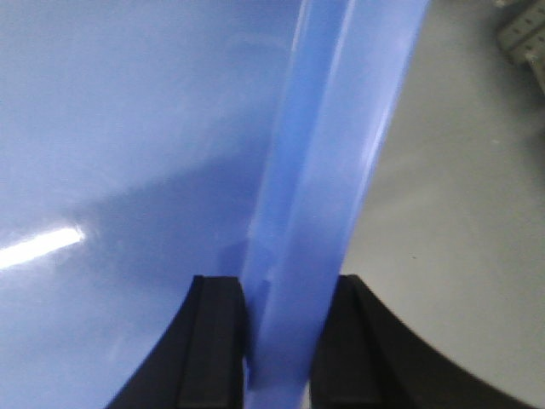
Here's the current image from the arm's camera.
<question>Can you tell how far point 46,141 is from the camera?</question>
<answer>161 mm</answer>
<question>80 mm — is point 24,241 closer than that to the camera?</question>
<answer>no</answer>
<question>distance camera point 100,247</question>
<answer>167 mm</answer>
